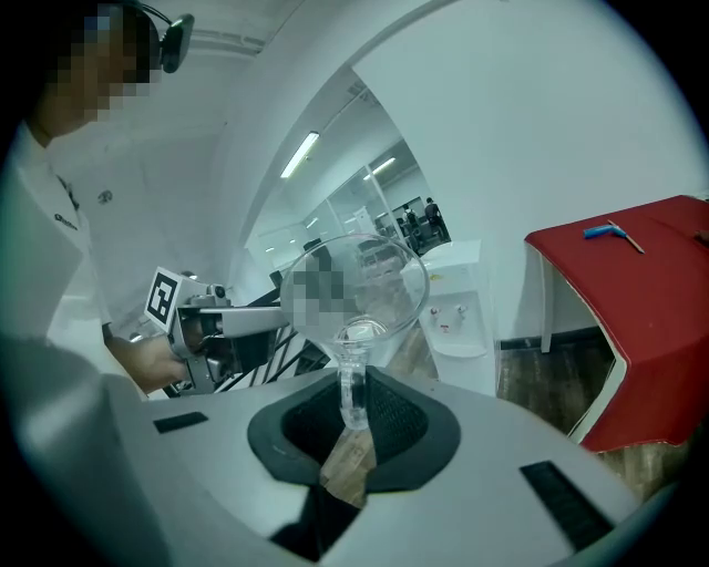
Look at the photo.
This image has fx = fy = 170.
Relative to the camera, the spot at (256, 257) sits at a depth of 335.7 centimeters.
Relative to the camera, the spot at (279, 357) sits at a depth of 243.0 centimeters.
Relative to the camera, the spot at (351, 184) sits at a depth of 308.3 centimeters.
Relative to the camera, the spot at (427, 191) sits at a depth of 433.7 centimeters.
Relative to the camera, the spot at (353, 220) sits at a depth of 348.6 centimeters.
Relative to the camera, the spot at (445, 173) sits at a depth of 69.9 centimeters.
